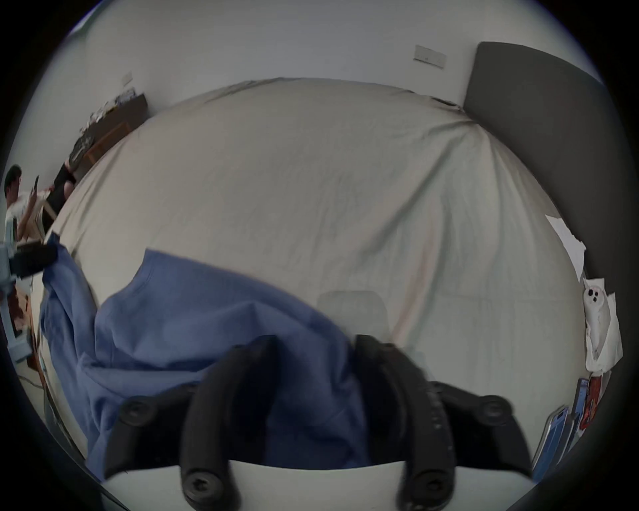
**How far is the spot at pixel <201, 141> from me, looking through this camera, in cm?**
The spot at pixel <201, 141> sits about 24.3 centimetres away.

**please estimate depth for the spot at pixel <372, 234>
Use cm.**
14.5 centimetres or so.

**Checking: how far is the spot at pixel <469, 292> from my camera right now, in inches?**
Close to 4.7 inches.

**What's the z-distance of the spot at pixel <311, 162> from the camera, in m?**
Depth: 0.194 metres.

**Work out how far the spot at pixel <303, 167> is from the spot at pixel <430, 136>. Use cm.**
It comes to 26.6 centimetres.

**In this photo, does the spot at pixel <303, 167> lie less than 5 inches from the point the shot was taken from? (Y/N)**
N

